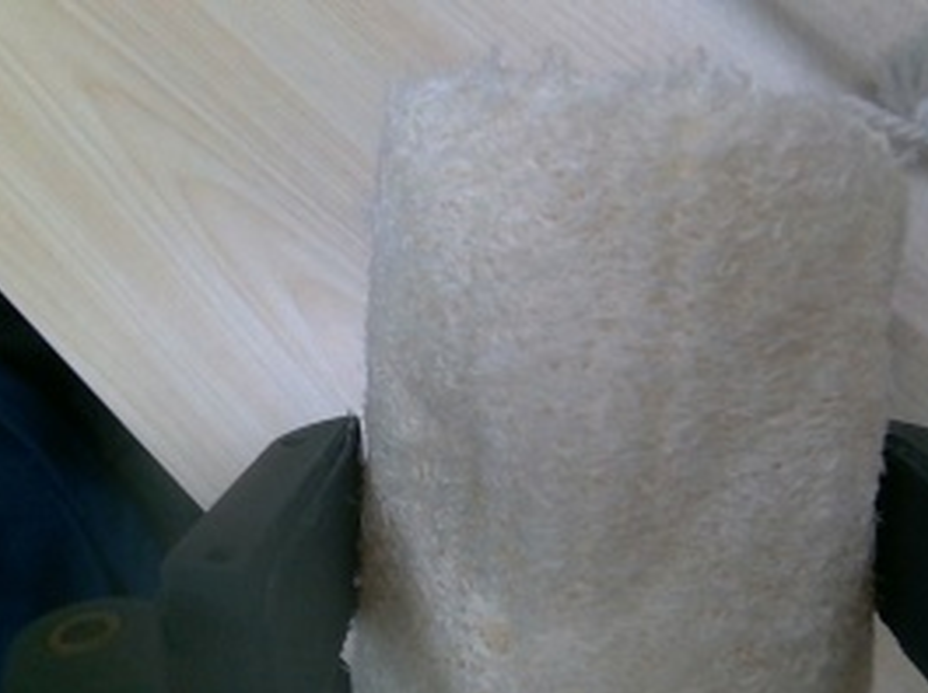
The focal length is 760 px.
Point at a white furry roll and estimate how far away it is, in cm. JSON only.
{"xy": [642, 222], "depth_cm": 6.7}
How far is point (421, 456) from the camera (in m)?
0.079
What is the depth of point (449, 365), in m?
0.075
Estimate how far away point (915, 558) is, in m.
0.085
